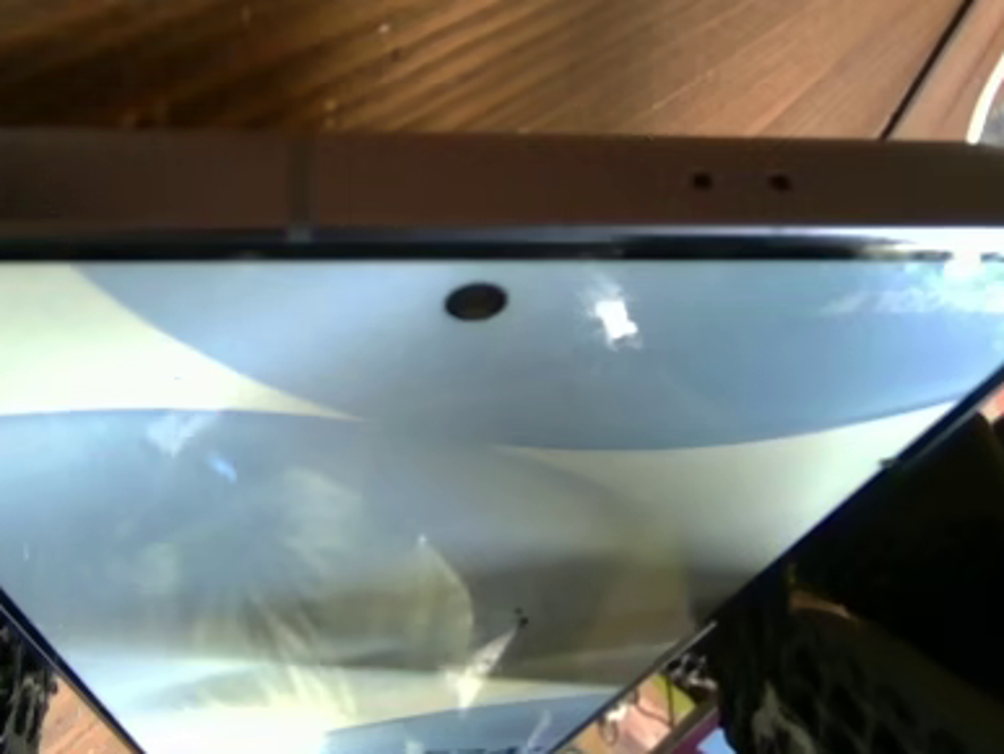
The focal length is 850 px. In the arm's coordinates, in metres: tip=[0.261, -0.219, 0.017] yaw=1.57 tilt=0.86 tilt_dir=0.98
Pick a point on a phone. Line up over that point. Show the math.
Phone: at (360, 419)
Going straight down, the gripper lands at: (396, 602)
Error right in the picture ≈ -0.004 m
Error up in the picture ≈ 0.045 m
Picture right, in the arm's axes = (cos(yaw), sin(yaw)) = (cos(1.57), sin(1.57)) = (0.001, 1.000)
Picture up, in the arm's axes = (-sin(yaw), cos(yaw)) = (-1.000, 0.001)
Move = error right × picture right + error up × picture up = -0.004 × (0.001, 1.000) + 0.045 × (-1.000, 0.001) = (-0.045, -0.004) m
New position = tip + move = (0.261, -0.219) + (-0.045, -0.004) = (0.216, -0.223) m
Length of the move = √((-0.045)² + (-0.004)²) = 0.045 m
Lined up before moving (within 0.02 m)? 0.045 ≥ 0.02, so no
